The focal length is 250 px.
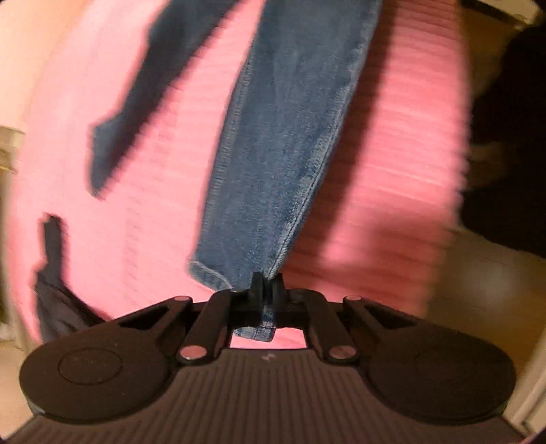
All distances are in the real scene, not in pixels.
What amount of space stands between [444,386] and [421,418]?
12 mm

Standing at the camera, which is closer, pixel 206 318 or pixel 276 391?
pixel 276 391

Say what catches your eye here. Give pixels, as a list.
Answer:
- pink ribbed cover (386,178)
- dark garment (55,283)

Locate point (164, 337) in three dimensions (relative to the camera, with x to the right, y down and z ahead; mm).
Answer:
(-35, 35, 70)

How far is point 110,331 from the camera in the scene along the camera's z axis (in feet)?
0.21

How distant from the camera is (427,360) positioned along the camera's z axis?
0.05 meters

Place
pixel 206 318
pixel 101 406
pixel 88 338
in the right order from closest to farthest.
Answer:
pixel 101 406 → pixel 88 338 → pixel 206 318

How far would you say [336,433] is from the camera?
0.120ft

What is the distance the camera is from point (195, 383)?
0.05 m

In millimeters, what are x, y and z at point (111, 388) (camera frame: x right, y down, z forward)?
(-38, 38, 42)

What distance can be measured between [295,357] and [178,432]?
0.04 m

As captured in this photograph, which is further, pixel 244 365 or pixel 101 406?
pixel 244 365

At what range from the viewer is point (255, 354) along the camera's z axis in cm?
6.5

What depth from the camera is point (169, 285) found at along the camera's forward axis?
320 mm

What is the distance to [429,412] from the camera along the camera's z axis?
0.04 metres

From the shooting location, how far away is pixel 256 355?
2.52 inches

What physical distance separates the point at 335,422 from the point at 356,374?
17 mm
